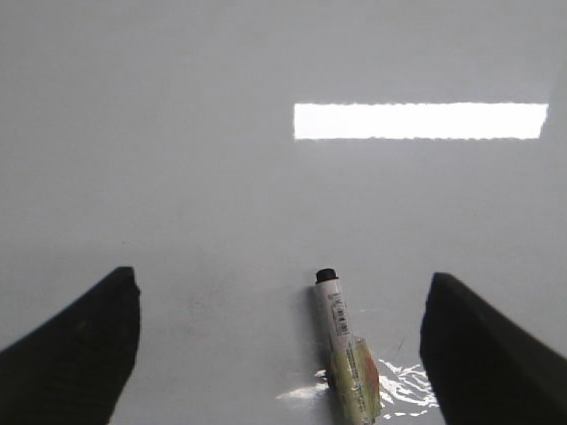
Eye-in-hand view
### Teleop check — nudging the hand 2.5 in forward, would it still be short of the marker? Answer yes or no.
Yes

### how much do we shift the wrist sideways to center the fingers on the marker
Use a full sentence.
The side-to-side move that centers the gripper on the marker is 1.7 in right.

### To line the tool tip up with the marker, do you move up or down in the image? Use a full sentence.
In the camera picture, the jaws need to travel toward the marker by going down.

